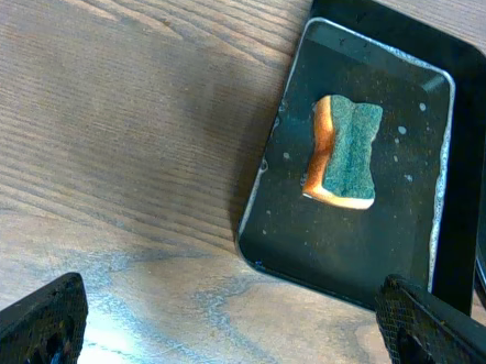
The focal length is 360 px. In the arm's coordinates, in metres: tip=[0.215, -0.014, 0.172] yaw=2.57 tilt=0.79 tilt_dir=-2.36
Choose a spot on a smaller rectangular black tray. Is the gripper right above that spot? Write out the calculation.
Smaller rectangular black tray: at (473, 99)
Where the gripper would land: (179, 284)
Offset right in the image ≈ 0.267 m
Offset up in the image ≈ 0.171 m
Image right, in the arm's axes = (cos(yaw), sin(yaw)) = (cos(2.57), sin(2.57)) = (-0.841, 0.541)
Image up, in the arm's axes = (-sin(yaw), cos(yaw)) = (-0.541, -0.841)
Move = offset right × image right + offset up × image up = 0.267 × (-0.841, 0.541) + 0.171 × (-0.541, -0.841) = (-0.317, 0.001) m
Goal = tip + move = (0.215, -0.014) + (-0.317, 0.001) = (-0.102, -0.013) m
Length of the move = √((-0.317)² + 0.001²) = 0.317 m
Lined up (within 0.02 m)? 0.317 ≥ 0.02, so no
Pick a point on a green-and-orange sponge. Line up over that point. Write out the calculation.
Green-and-orange sponge: at (346, 152)
Where the gripper would land: (179, 284)
Offset right in the image ≈ 0.128 m
Offset up in the image ≈ 0.105 m
Image right, in the arm's axes = (cos(yaw), sin(yaw)) = (cos(2.57), sin(2.57)) = (-0.841, 0.541)
Image up, in the arm's axes = (-sin(yaw), cos(yaw)) = (-0.541, -0.841)
Move = offset right × image right + offset up × image up = 0.128 × (-0.841, 0.541) + 0.105 × (-0.541, -0.841) = (-0.164, -0.019) m
Goal = tip + move = (0.215, -0.014) + (-0.164, -0.019) = (0.051, -0.033) m
Length of the move = √((-0.164)² + (-0.019)²) = 0.165 m
Already lined up (within 0.02 m)? 0.165 ≥ 0.02, so no
